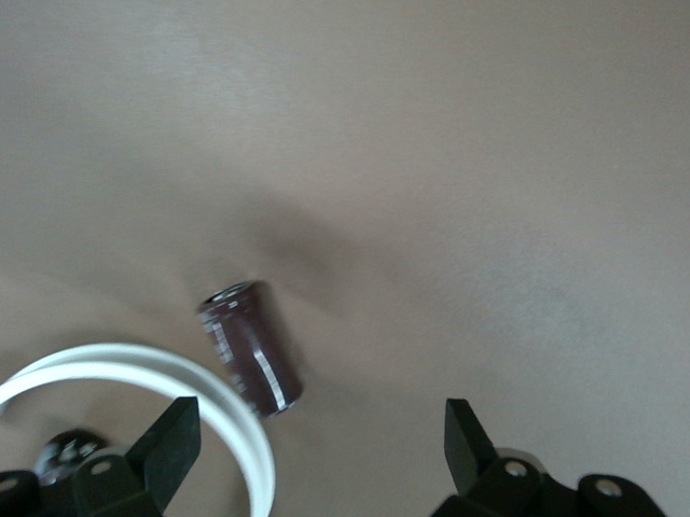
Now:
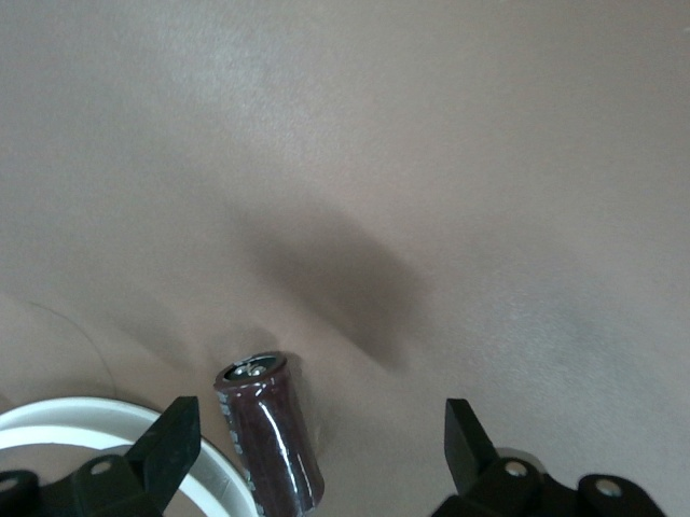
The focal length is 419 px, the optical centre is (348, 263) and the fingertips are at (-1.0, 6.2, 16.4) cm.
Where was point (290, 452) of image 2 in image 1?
[269, 357]
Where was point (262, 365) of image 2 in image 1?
[236, 289]
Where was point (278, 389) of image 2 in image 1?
[252, 307]
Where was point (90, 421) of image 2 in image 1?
[101, 358]
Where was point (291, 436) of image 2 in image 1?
[268, 347]
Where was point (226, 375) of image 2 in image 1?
[207, 301]
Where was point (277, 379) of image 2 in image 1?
[250, 297]
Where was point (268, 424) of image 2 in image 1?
[248, 335]
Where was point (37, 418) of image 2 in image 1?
[58, 362]
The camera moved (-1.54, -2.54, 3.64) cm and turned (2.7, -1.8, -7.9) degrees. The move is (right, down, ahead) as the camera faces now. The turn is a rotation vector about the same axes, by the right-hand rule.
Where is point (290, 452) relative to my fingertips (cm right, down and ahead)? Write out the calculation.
Match in image 1: (269, 357)
Lens distortion: small
Without the rotation = (269, 357) rotated by (-2.7, 1.8, 7.9) degrees = (268, 366)
Disparity in y = 366 - 452 = -86 px
Pixels from centre = 366 - 263 = 103 px
Depth = (focal length * move down - pixels from centre * move ahead) / disparity = (419 * (-2.54) - 103 * 3.64) / (-86) = (-1064.26 - 374.92) / (-86) = -1439.18 / (-86) = 16.7 cm
Right of the camera = (x - centre x) * depth / focal length = (290 - 348) * 16.7 / 419 = -2.3 cm
Down from the camera = (y - centre y) * depth / focal length = (452 - 263) * 16.7 / 419 = 7.5 cm
From the fingertips = (right, down, depth) - fingertips = (-2.3, 7.5, 16.7) - (-1.0, 6.2, 16.4) = (-1.3, 1.3, 0.3) cm
Between the fingers? maybe
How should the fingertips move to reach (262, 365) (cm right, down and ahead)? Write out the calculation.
Match in image 1: (236, 289)
Lens distortion: small
Without the rotation = (236, 289) rotated by (-2.7, 1.8, 7.9) degrees = (246, 294)
Disparity in y = 294 - 365 = -71 px
Pixels from centre = 294 - 263 = 31 px
Depth = (focal length * move down - pixels from centre * move ahead) / disparity = (419 * (-2.54) - 31 * 3.64) / (-71) = (-1064.26 - 112.84) / (-71) = -1177.1 / (-71) = 16.6 cm
Right of the camera = (x - centre x) * depth / focal length = (262 - 348) * 16.6 / 419 = -3.4 cm
Down from the camera = (y - centre y) * depth / focal length = (365 - 263) * 16.6 / 419 = 4.0 cm
From the fingertips = (right, down, depth) - fingertips = (-3.4, 4.0, 16.6) - (-1.0, 6.2, 16.4) = (-2.4, -2.2, 0.2) cm
Between the fingers? no
